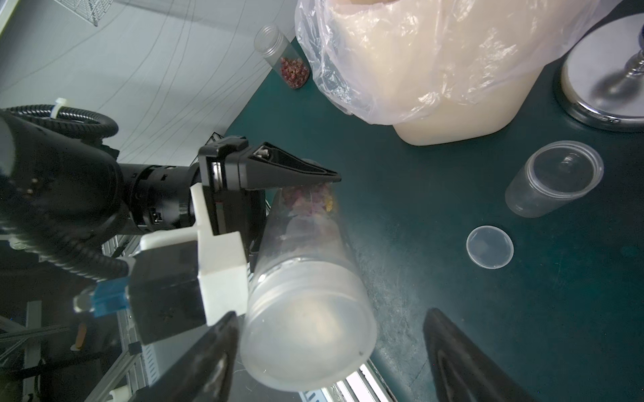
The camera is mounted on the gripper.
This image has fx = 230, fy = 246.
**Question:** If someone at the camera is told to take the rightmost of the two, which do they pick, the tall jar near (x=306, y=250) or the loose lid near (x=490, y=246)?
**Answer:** The loose lid.

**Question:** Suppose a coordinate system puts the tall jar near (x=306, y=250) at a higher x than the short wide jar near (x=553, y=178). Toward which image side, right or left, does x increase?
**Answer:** Left.

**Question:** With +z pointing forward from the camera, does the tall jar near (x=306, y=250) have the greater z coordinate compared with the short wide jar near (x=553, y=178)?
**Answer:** No.

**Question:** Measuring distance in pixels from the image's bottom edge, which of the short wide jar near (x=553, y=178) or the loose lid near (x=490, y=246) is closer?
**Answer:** The loose lid.

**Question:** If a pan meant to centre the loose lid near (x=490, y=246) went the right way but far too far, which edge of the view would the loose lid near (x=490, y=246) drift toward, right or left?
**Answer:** Left.

